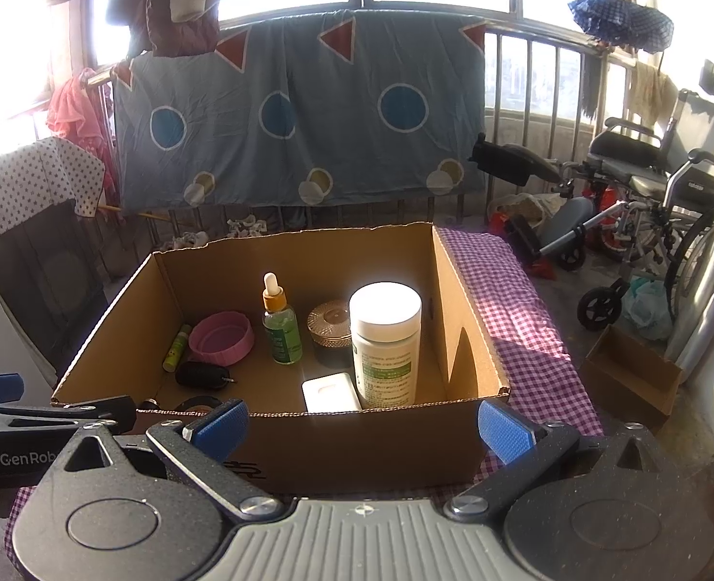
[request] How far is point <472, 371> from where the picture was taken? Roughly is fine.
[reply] 22 centimetres.
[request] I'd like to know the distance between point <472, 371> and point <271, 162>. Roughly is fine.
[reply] 141 centimetres.
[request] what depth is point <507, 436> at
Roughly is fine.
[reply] 9 centimetres.
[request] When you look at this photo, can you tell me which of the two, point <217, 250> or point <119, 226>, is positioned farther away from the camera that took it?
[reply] Point <119, 226>.
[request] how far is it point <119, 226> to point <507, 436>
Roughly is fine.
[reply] 197 centimetres.
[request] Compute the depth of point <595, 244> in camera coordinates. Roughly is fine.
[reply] 132 centimetres.
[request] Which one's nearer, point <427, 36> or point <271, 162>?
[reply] Point <427, 36>.
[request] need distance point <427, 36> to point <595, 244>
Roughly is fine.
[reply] 110 centimetres.
